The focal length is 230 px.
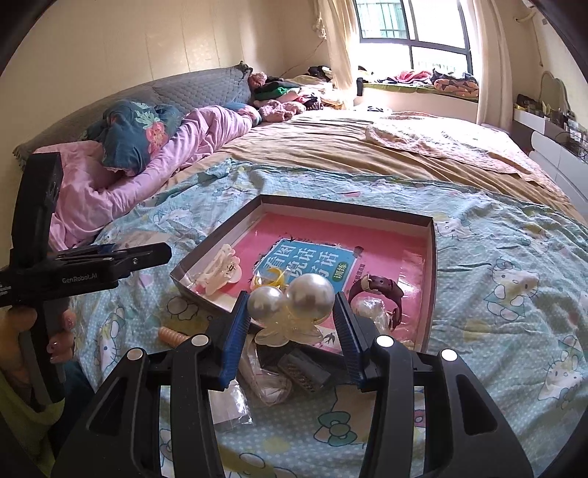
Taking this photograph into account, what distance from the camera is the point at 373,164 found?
1.770 ft

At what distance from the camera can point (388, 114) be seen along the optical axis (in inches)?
46.38

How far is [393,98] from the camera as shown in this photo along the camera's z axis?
206.6cm

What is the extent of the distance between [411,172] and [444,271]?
1.104 ft

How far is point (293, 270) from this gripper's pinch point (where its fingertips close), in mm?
160

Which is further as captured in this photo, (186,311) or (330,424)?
(186,311)

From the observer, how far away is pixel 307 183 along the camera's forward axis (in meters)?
0.516

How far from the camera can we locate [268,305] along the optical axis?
4.00 inches

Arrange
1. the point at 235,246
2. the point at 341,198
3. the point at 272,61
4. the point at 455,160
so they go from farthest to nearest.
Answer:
the point at 272,61, the point at 455,160, the point at 341,198, the point at 235,246

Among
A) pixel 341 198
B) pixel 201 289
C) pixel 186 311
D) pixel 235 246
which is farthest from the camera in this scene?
pixel 341 198

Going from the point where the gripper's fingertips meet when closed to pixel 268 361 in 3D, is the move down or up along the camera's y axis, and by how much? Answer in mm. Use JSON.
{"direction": "down", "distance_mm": 69}

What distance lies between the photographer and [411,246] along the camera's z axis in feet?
0.944

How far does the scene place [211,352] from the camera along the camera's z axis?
7.1 cm

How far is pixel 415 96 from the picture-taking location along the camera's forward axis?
6.261 ft

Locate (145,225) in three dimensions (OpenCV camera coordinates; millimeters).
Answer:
(-365, -41, 478)

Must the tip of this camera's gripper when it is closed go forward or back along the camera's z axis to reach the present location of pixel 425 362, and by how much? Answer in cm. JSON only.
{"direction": "back", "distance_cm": 6.4}

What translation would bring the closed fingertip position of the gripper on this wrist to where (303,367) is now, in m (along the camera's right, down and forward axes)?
(0.008, 0.067, 0.036)

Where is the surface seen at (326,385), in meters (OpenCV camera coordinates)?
(0.032, 0.129, 0.171)

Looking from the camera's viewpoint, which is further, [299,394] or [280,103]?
[280,103]

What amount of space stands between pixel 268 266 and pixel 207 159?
2.593 feet

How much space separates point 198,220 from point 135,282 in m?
0.199

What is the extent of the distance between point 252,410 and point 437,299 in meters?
0.226

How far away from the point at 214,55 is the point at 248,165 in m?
1.911

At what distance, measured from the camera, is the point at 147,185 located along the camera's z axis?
0.621m

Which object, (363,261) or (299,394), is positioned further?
(363,261)

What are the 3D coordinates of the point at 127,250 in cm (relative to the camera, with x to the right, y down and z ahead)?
(-12.2, 0.7, 13.5)

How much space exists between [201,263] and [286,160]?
1.548ft
